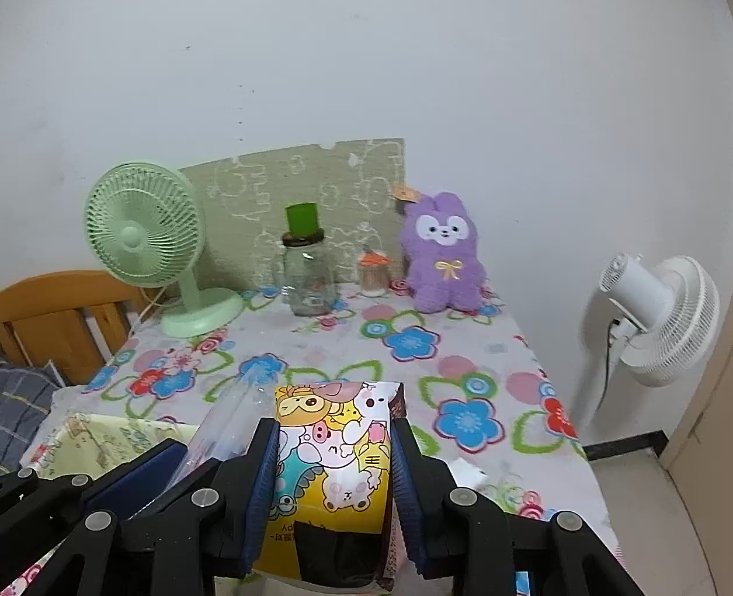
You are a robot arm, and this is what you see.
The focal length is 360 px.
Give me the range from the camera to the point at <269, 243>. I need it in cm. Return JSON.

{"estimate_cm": 71.5}

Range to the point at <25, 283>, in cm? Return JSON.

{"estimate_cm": 69.1}

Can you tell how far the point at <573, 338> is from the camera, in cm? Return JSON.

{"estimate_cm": 80.3}

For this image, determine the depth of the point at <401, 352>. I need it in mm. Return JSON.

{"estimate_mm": 508}

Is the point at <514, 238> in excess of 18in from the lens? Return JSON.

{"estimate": true}

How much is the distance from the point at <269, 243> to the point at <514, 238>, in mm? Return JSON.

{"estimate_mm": 506}

